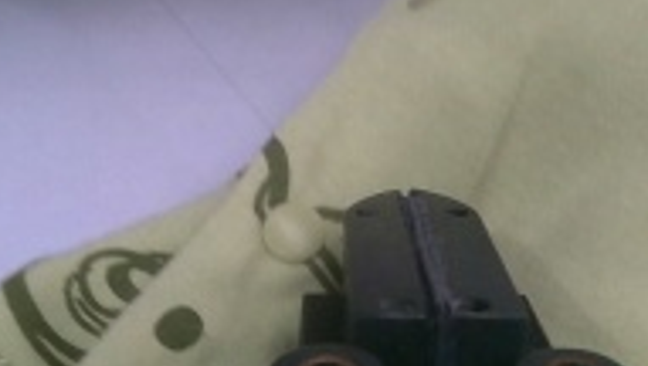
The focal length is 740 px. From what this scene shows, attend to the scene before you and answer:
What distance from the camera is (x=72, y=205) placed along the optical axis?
6.64 inches

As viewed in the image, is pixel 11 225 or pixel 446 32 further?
pixel 11 225

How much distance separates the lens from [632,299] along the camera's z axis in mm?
86

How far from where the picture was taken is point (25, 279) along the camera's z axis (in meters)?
0.10

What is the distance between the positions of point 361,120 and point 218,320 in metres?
0.03

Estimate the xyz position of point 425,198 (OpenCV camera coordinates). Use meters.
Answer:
(0.013, 0.002, 0.096)

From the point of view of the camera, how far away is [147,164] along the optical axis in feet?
0.57

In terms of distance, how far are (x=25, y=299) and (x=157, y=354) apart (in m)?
0.02

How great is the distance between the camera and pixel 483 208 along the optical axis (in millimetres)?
96

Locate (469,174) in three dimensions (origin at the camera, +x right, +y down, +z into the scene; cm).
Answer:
(1.9, -0.1, 9.7)

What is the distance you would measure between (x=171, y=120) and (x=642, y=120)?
0.11 m

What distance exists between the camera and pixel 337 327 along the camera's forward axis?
8.4 cm

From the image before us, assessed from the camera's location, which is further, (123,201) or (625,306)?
(123,201)

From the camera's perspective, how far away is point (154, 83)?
18.6cm

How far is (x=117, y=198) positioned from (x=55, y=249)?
0.02 metres

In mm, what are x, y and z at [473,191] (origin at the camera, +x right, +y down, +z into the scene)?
(20, 1, 97)

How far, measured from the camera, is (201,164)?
17.0 centimetres

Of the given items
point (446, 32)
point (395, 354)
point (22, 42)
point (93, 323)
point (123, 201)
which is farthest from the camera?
point (22, 42)

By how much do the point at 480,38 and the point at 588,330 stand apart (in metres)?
0.05

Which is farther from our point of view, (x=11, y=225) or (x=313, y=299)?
(x=11, y=225)

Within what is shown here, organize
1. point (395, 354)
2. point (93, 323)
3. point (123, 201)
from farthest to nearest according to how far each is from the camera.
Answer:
point (123, 201), point (93, 323), point (395, 354)

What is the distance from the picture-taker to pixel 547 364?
0.227ft

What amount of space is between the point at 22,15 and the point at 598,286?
177mm
